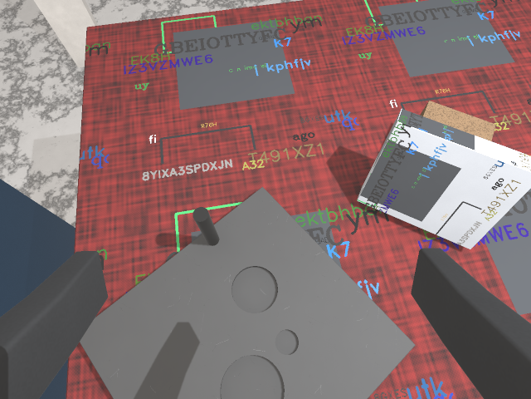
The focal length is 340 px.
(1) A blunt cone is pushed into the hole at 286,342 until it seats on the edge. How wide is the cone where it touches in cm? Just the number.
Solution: 2.0
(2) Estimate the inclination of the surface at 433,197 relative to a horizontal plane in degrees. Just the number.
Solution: 67
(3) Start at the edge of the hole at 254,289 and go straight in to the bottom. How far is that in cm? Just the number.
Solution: 0.4
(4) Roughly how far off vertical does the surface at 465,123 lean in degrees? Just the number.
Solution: 90
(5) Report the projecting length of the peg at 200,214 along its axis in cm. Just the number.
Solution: 6.5
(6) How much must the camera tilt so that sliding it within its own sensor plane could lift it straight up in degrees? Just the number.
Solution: 66
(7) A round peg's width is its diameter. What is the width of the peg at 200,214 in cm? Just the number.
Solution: 1.2
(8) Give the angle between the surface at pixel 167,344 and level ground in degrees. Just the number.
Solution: 0
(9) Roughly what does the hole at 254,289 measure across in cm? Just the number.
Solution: 4.2
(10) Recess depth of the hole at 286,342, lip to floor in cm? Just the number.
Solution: 0.4
